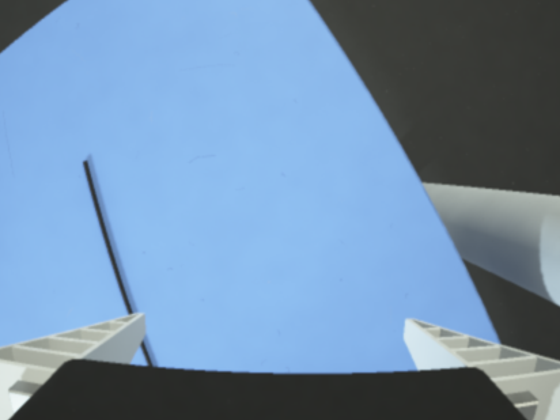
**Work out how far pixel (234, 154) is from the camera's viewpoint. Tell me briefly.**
The z-distance from the camera to pixel (234, 154) is 25.3 centimetres.

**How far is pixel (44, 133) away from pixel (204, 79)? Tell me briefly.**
distance from pixel (44, 133) to pixel (204, 79) is roughly 10.7 centimetres

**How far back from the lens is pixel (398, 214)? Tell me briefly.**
From the lens, pixel (398, 214) is about 25.8 centimetres away.

